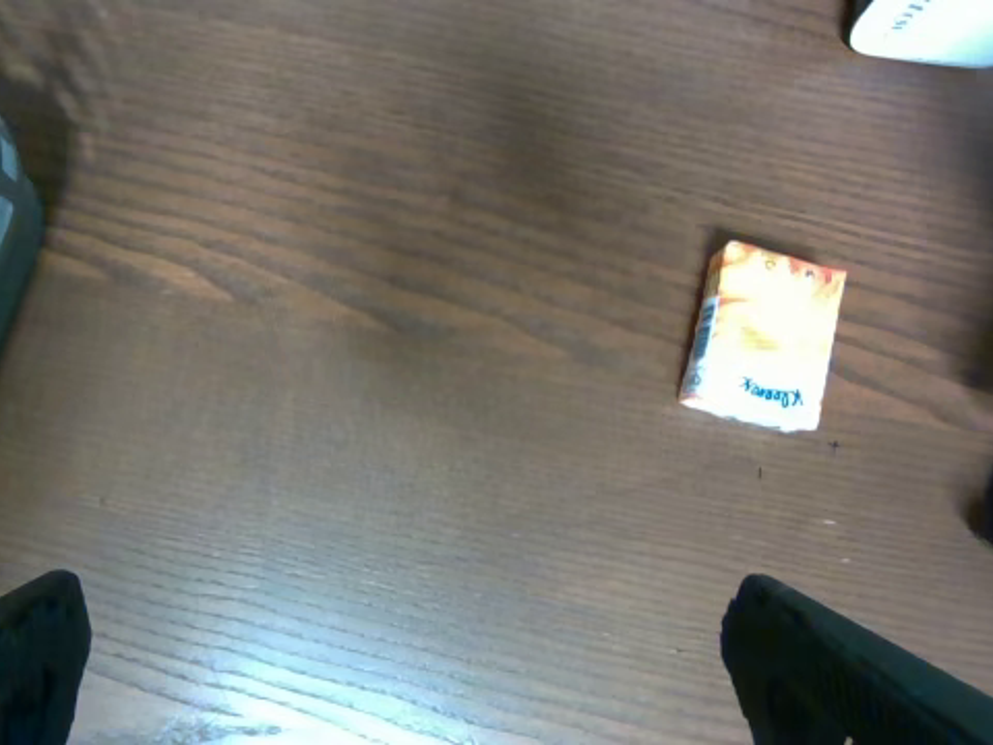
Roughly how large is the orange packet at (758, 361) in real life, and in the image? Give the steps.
Actual size ~ 7.6 cm
Endpoints: (746, 420), (780, 254)
Apparent size = sqrt((780 - 746)**2 + (420 - 254)**2) = 169 px
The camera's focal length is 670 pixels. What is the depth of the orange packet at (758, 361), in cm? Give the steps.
Distance from the camera = focal length * actual size / apparent size = 670 * 7.6 / 169 = 30.1 cm
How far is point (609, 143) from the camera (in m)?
0.337
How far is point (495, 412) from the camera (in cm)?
31.7
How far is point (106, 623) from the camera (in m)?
0.304
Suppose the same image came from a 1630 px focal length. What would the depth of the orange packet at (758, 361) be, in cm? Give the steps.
Distance from the camera = focal length * actual size / apparent size = 1630 * 7.6 / 169 = 73.3 cm
